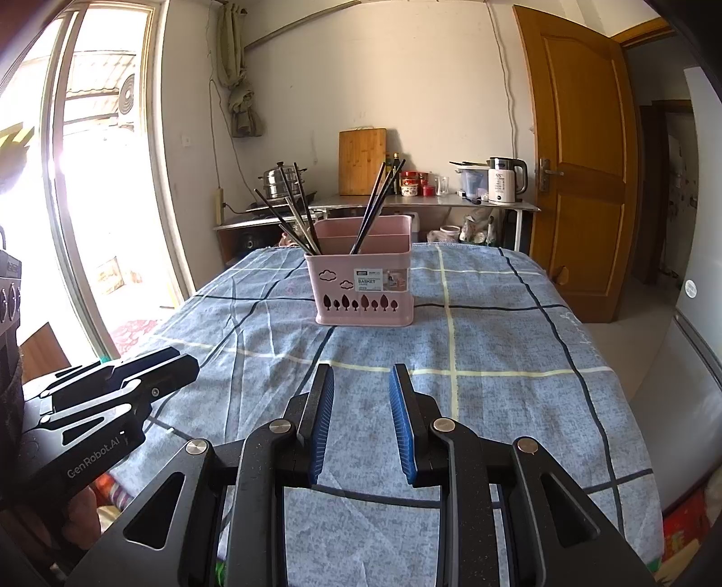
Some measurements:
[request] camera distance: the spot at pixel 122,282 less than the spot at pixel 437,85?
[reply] no
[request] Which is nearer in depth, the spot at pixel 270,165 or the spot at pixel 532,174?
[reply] the spot at pixel 532,174
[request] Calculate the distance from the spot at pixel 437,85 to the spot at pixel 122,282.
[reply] 4.5m
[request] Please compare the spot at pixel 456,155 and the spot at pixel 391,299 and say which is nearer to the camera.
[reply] the spot at pixel 391,299
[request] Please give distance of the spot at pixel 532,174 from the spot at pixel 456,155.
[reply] 0.5m
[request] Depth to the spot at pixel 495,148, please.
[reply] 1.4m
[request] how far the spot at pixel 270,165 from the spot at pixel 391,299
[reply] 1.8m
